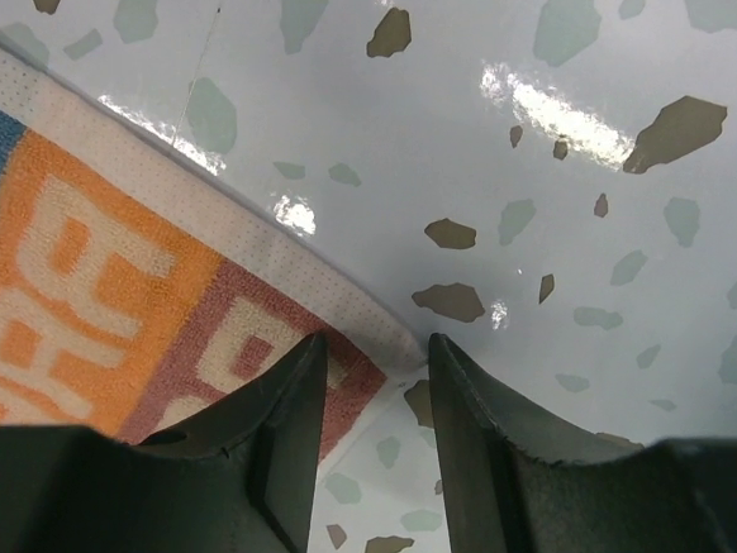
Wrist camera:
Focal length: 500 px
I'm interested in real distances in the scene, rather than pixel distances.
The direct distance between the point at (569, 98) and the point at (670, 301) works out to 2.6 in.
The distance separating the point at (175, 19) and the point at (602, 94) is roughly 4.1 in.
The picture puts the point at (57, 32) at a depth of 4.8 in.
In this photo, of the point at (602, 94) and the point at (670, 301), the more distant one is the point at (670, 301).
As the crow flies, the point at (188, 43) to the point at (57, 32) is 1.3 in.
